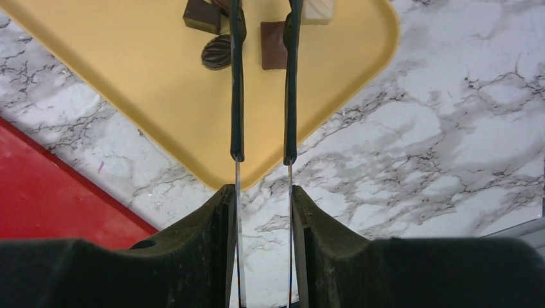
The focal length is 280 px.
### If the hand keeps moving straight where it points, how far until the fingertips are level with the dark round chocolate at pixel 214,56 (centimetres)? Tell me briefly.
Roughly 12.6 cm.

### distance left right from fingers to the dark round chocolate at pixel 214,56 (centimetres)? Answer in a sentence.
It comes to 4.3 cm to the left.

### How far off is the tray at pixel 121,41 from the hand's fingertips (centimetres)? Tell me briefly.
17.4 cm in a straight line.

